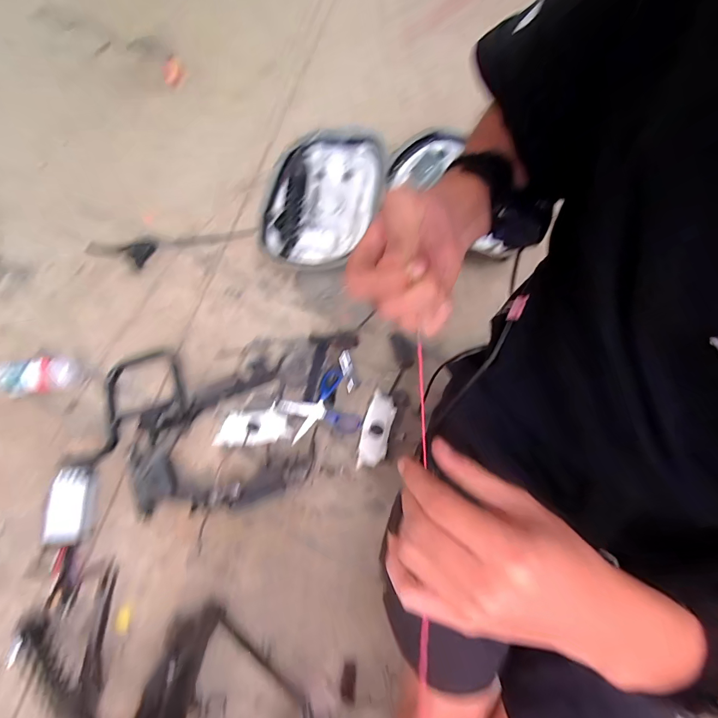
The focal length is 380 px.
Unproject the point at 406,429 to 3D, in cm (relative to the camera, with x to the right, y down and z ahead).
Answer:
(9.6, 14.2, 77.3)

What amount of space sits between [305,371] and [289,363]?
0.04 m

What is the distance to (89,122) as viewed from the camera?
2.964 feet

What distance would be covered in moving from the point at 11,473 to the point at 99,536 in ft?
0.72

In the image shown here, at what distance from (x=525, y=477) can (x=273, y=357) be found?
1.862ft

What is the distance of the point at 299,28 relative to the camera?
1009 millimetres

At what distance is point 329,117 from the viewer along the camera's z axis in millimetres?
975

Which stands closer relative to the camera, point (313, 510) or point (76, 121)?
point (313, 510)

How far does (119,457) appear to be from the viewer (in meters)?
0.74

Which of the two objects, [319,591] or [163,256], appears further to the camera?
[163,256]

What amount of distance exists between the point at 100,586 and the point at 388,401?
0.62 m

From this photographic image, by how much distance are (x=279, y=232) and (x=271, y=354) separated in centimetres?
25.9

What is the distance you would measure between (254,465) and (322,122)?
857mm

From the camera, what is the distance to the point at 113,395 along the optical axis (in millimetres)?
772

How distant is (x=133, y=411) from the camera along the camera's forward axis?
766mm

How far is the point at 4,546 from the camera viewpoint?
2.289ft

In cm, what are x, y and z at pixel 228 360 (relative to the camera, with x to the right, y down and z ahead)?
(-27.3, 0.4, 79.7)

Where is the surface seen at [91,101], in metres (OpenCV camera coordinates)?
(-0.626, -0.604, 0.894)

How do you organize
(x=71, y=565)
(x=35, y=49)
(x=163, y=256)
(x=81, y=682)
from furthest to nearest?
(x=35, y=49)
(x=163, y=256)
(x=71, y=565)
(x=81, y=682)

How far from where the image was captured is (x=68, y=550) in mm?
678

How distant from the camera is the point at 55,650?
0.64 m

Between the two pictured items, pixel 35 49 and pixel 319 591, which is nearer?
pixel 319 591

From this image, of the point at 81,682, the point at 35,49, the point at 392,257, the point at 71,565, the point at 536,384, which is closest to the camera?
the point at 392,257
